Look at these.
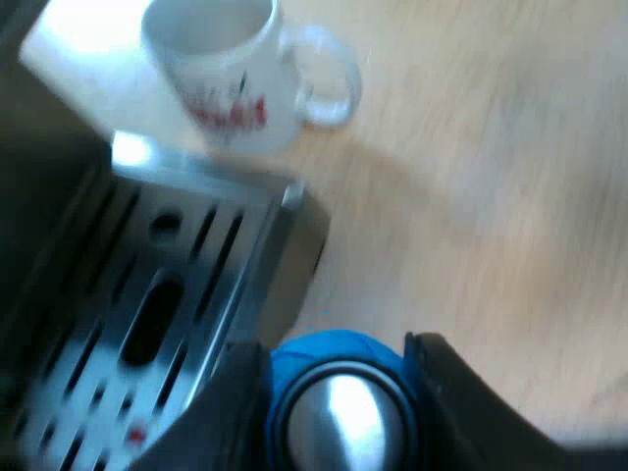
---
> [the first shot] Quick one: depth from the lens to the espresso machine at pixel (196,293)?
Roughly 301 mm.
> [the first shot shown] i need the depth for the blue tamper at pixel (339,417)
Roughly 93 mm.
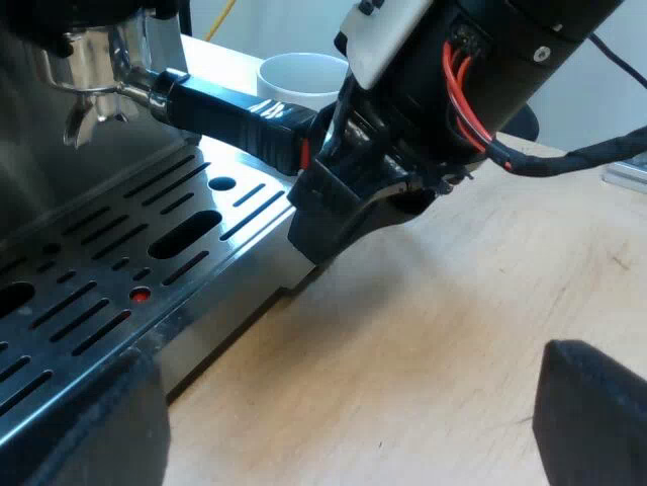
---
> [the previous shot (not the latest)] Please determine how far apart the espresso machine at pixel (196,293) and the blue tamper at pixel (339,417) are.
Roughly 218 mm.
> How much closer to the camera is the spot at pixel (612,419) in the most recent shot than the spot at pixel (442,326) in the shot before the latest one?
242 mm.
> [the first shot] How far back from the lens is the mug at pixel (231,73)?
Roughly 330 mm.
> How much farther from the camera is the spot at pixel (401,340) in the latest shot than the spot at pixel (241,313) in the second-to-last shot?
100 mm.
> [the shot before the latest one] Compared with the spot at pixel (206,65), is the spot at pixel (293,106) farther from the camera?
Yep.
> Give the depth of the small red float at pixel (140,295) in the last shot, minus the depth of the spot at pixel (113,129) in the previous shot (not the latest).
-95 mm.
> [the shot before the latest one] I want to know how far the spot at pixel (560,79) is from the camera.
Roughly 390 mm.
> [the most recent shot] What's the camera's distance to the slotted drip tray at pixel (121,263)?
Roughly 352 mm.
